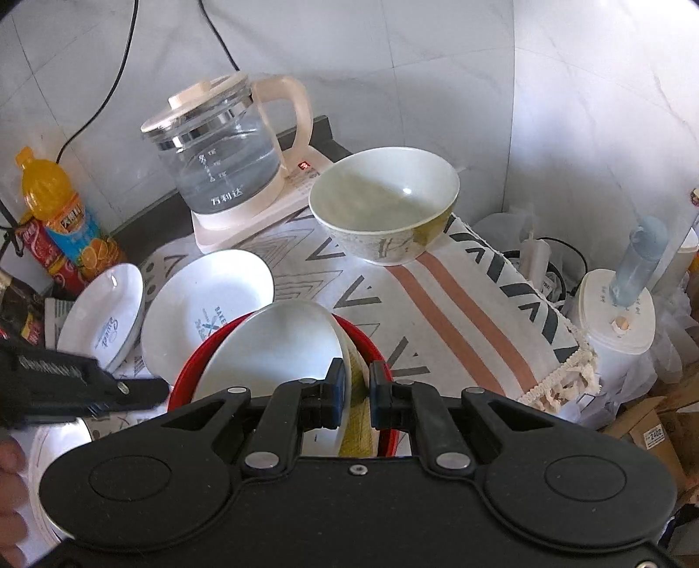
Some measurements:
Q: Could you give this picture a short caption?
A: Gripper handling bowls on a cluttered tabletop
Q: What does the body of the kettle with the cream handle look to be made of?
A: Clear glass
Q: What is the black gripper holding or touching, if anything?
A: A white bowl with a yellowish patterned outside
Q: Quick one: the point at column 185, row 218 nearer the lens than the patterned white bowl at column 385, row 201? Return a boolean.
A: false
